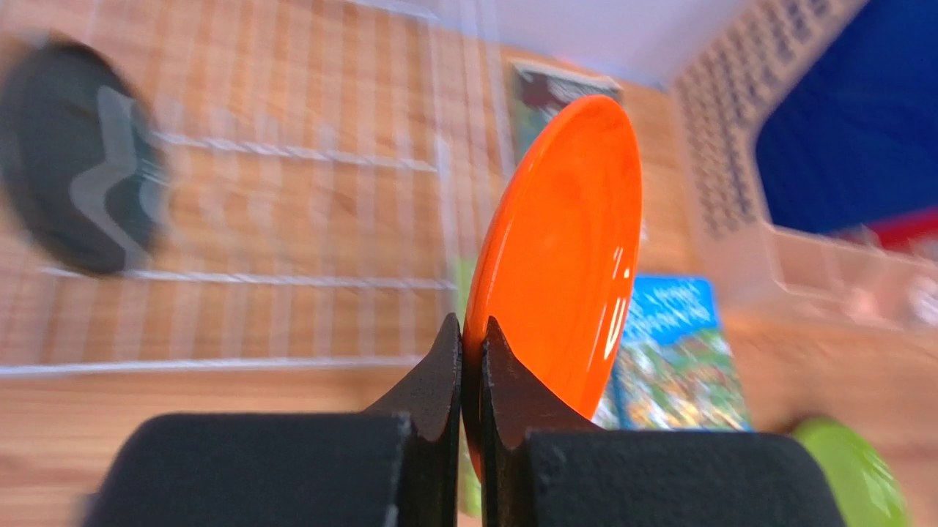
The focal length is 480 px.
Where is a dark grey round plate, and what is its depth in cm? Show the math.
Location: (79, 154)
Edges: (82, 45), (82, 271)
Size in the image = 271 - 45 = 226 px
Real size ≈ 13.9 cm
Depth = focal length * real size / size in the image = 480 * 13.9 / 226 = 29.5 cm
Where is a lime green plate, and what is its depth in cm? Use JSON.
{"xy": [870, 502], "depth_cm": 45.5}
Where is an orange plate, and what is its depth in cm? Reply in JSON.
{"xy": [555, 268], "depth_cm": 20.3}
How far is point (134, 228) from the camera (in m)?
0.317
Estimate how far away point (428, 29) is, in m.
0.521
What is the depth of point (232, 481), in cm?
3.1
